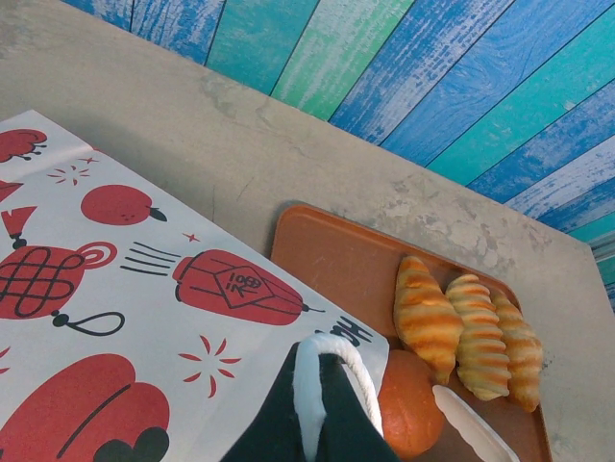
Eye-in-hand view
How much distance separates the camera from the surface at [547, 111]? Approximately 20.8 inches
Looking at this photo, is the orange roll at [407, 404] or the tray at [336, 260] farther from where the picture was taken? The tray
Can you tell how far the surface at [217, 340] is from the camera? Approximately 8.2 inches
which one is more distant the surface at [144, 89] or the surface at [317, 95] The surface at [317, 95]
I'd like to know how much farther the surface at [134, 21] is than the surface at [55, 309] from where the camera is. Approximately 10.1 inches
